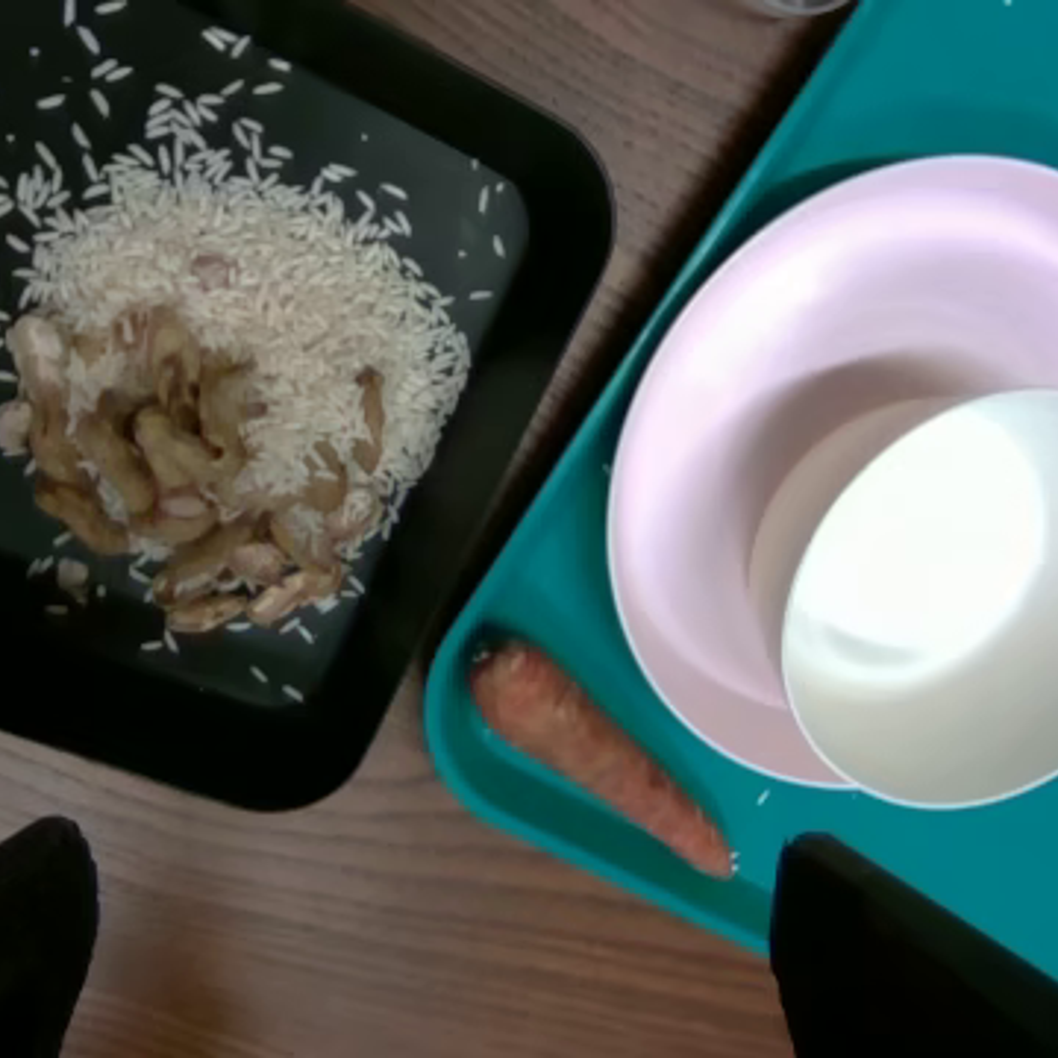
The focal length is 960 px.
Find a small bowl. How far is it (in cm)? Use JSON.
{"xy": [994, 592], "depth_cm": 29.5}
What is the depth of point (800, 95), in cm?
23.7
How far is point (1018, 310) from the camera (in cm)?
27.3
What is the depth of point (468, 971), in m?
0.33
